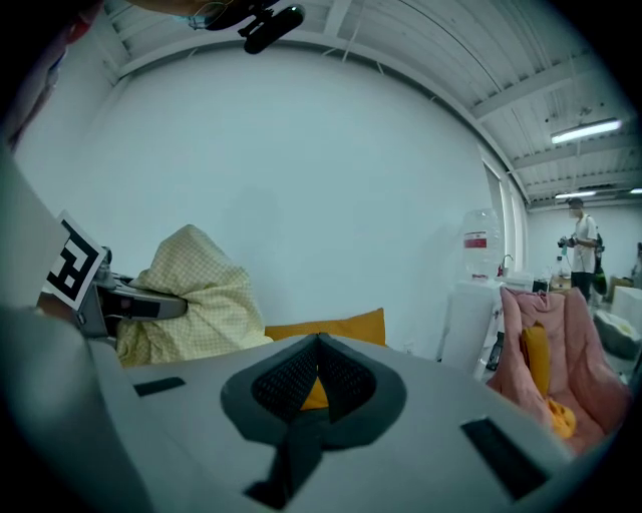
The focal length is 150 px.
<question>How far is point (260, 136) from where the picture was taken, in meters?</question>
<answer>0.587 m</answer>
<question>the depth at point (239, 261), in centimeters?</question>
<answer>58.5 cm</answer>
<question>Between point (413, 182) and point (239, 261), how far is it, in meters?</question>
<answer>1.055 m</answer>
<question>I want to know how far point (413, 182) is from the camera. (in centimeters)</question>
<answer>80.3 cm</answer>
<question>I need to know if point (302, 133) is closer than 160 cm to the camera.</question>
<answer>yes</answer>
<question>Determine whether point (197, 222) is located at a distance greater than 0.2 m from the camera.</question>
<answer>yes</answer>
